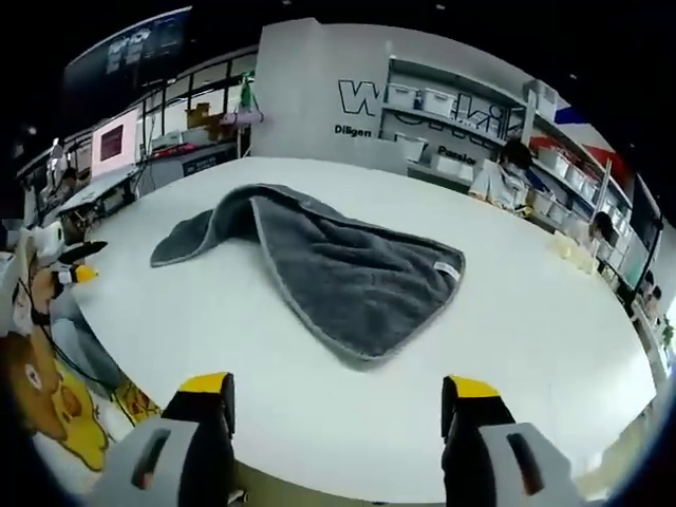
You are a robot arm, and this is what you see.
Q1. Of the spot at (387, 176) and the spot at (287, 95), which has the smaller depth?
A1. spot at (387, 176)

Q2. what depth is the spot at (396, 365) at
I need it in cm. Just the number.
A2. 21.8

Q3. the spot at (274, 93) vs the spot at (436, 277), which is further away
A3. spot at (274, 93)

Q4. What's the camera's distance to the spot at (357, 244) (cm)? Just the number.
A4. 36.0

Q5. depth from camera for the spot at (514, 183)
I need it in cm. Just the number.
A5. 122.3

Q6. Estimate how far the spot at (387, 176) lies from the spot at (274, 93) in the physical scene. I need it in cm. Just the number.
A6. 248.2

